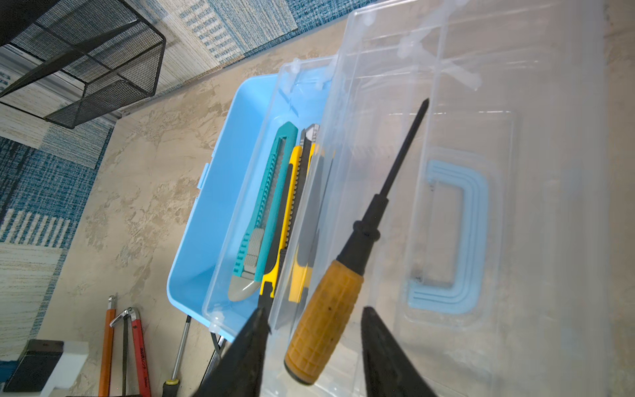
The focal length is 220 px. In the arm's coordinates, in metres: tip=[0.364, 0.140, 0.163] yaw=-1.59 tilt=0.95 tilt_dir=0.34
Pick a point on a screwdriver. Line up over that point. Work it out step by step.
Screwdriver: pixel (325, 317)
Where the gripper would land: (327, 320)
Error right in the picture: about -0.002 m
Error up in the picture: about 0.001 m
Picture right, in the arm's axes = (cos(yaw), sin(yaw)) = (cos(-1.59), sin(-1.59)) = (-0.019, -1.000)
Picture up, in the arm's axes = (-sin(yaw), cos(yaw)) = (1.000, -0.019)
Move = error right * picture right + error up * picture up = -0.002 * (-0.019, -1.000) + 0.001 * (1.000, -0.019) = (0.001, 0.002) m
New position = tip + move = (0.364, 0.140) + (0.001, 0.002) = (0.365, 0.142) m
Length of the move = sqrt(0.001^2 + 0.002^2) = 0.002 m
Lined up before the move (within 0.02 m)? 0.002 < 0.02, so yes
